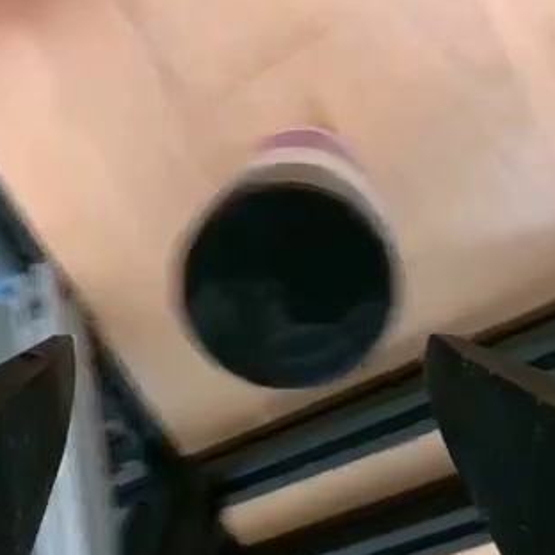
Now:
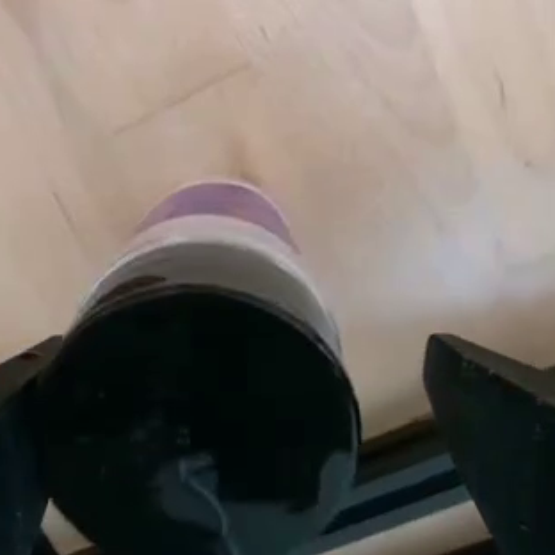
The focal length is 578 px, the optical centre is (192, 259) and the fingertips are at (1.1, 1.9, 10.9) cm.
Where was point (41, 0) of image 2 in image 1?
out of view
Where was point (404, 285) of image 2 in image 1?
[470, 211]
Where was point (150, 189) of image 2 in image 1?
[245, 142]
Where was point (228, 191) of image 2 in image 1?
[306, 136]
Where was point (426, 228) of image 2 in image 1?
[489, 157]
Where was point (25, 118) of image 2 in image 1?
[138, 92]
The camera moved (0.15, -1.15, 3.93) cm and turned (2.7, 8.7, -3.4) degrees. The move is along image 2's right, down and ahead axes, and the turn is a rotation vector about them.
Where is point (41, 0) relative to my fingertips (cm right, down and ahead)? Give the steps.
Same point in image 1: out of view, so can't triangulate
Depth by eye: about 16.9 cm
Right of the camera = (x - centre x) * depth / focal length = (41 - 192) * 16.9 / 578 = -4.4 cm
Down from the camera = (y - centre y) * depth / focal length = (0 - 259) * 16.9 / 578 = -7.6 cm
Offset = (right, down, depth) - fingertips = (-4.4, -7.6, 16.9) - (1.1, 1.9, 10.9) = (-5.5, -9.5, 6.0) cm
Between the fingers? no
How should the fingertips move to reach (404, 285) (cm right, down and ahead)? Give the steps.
Same point in image 1: (470, 211)
Lens distortion: small
Without the rotation = (470, 211) rotated by (-2.7, -8.7, 3.4) degrees = (370, 253)
Shift in x = 370 - 404 = -34 px
Pixels from centre = 370 - 192 = 178 px
Depth = (focal length * move right - pixels from centre * move ahead) / shift = (578 * 0.15 - 178 * 3.93) / (-34) = (86.7 - 699.54) / (-34) = -612.84 / (-34) = 18.0 cm
Right of the camera = (x - centre x) * depth / focal length = (404 - 192) * 18.0 / 578 = 6.6 cm
Down from the camera = (y - centre y) * depth / focal length = (285 - 259) * 18.0 / 578 = 0.8 cm
Offset = (right, down, depth) - fingertips = (6.6, 0.8, 18.0) - (1.1, 1.9, 10.9) = (5.5, -1.1, 7.1) cm
Between the fingers? no
